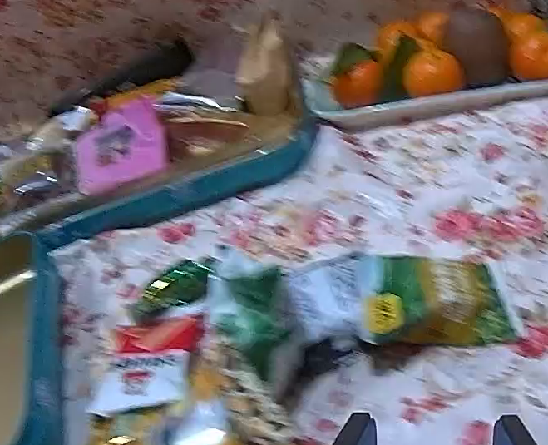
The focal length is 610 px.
1. please estimate depth for the green packet at x=440, y=301
Use centimetres. Tell me briefly.
About 24.1 cm from the camera.
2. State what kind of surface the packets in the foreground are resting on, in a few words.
A flowery cloth
3. distance from the spot at x=129, y=19 to the pink packet at x=120, y=147? Use centimetres. Tell me briefly.
About 15.6 cm, straight-line.
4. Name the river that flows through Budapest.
The Danube
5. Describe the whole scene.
Several shiny packets in green, white, red and yellow lie in the foreground. Behind them, a teal-rimmed tray holds more wrapped items, including a bright pink packet, and another tray at the upper right holds orange fruit with green leaves. The image is somewhat blurry, and dark gripper tips show at the bottom edge.
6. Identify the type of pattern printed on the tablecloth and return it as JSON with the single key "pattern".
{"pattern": "floral"}
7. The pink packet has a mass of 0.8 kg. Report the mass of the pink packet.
The pink packet has a mass of 0.8 kg.
8. depth of the spot at x=374, y=197
Use centimetres. Tell me briefly.
Roughly 34.6 cm.
9. How far does the green packet at x=440, y=301 sit from the spot at x=374, y=197? Use centimetres. Tell me briefly.
Looks like 11.5 cm.
